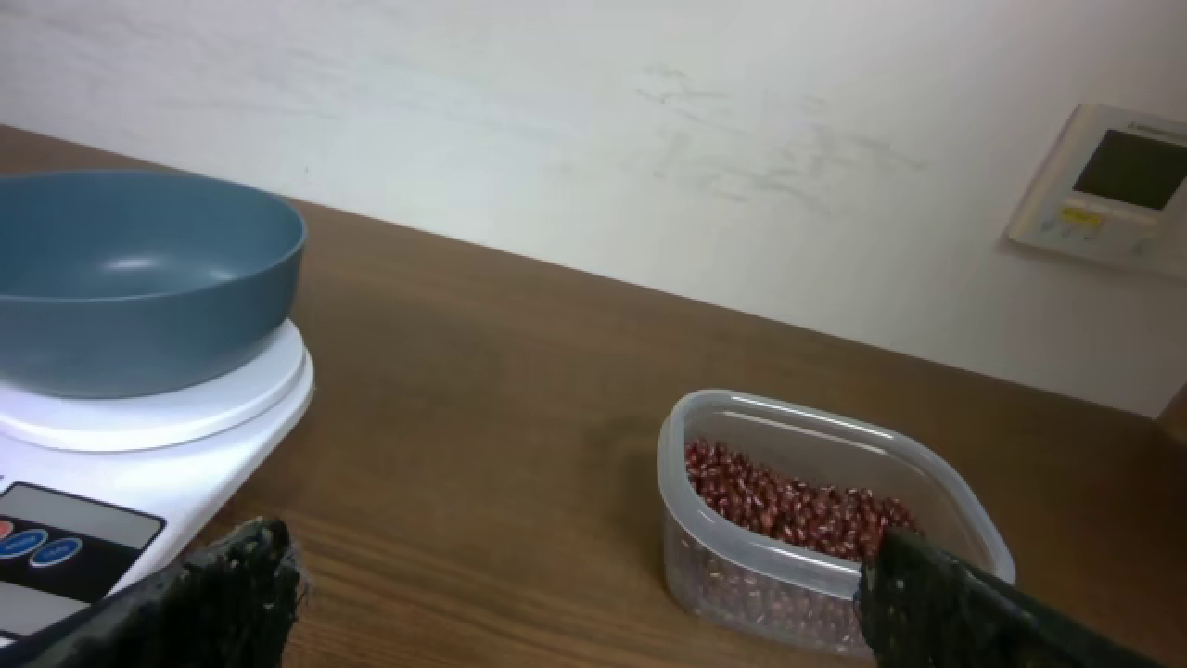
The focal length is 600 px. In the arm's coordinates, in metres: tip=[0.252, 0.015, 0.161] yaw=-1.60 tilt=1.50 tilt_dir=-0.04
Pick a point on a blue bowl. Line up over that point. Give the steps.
Blue bowl: pixel (151, 258)
Going straight down, the gripper lands: below the picture
Gap right in the picture ~ -0.256 m
Gap up in the picture ~ 0.276 m
Picture right, in the arm's axes = (cos(yaw), sin(yaw)) = (cos(-1.60), sin(-1.60)) = (-0.029, -1.000)
Picture up, in the arm's axes = (-sin(yaw), cos(yaw)) = (1.000, -0.029)
Move = gap right * picture right + gap up * picture up = -0.256 * (-0.029, -1.000) + 0.276 * (1.000, -0.029) = (0.283, 0.248) m
New position = tip + move = (0.252, 0.015) + (0.283, 0.248) = (0.535, 0.263) m
Distance to move = sqrt(0.283**2 + 0.248**2) = 0.376 m
Lined up before the move (within 0.02 m)? 0.376 >= 0.02, so no
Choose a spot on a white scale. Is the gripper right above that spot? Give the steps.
White scale: pixel (125, 470)
Going straight down, the gripper lands: below the picture
Gap right in the picture ~ -0.184 m
Gap up in the picture ~ 0.137 m
Picture right, in the arm's axes = (cos(yaw), sin(yaw)) = (cos(-1.60), sin(-1.60)) = (-0.029, -1.000)
Picture up, in the arm's axes = (-sin(yaw), cos(yaw)) = (1.000, -0.029)
Move = gap right * picture right + gap up * picture up = -0.184 * (-0.029, -1.000) + 0.137 * (1.000, -0.029) = (0.142, 0.180) m
New position = tip + move = (0.252, 0.015) + (0.142, 0.180) = (0.394, 0.195) m
Distance to move = sqrt(0.142**2 + 0.180**2) = 0.229 m
Lined up (within 0.02 m)? 0.229 >= 0.02, so no
